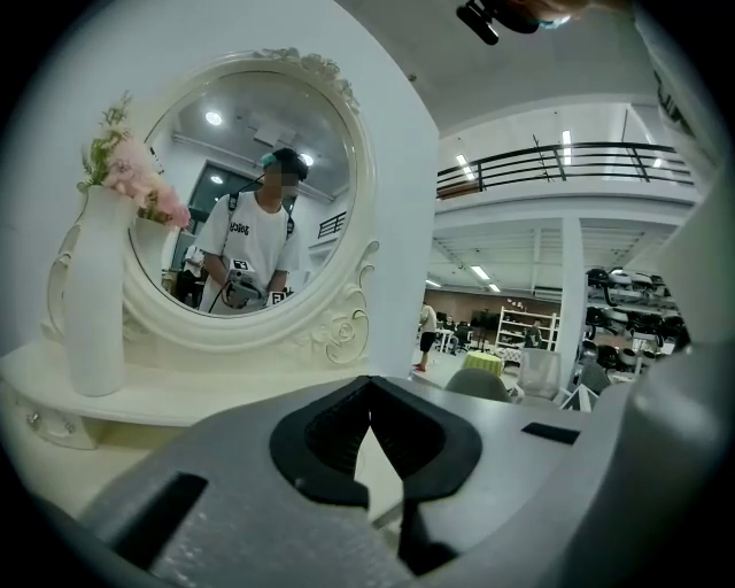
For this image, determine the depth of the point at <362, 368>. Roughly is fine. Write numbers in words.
forty-four centimetres
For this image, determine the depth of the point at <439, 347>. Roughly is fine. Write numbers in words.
four hundred ninety-seven centimetres
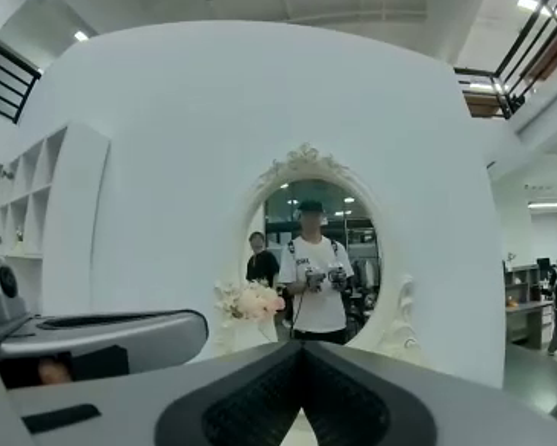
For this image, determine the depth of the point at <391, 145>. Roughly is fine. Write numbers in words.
sixty-nine centimetres
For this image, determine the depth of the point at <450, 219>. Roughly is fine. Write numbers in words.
sixty-one centimetres
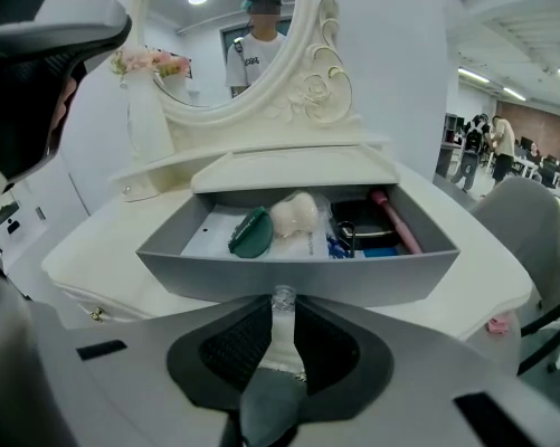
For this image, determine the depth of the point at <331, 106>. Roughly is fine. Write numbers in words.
thirty-four centimetres
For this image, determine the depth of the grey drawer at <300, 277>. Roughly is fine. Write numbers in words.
twelve centimetres
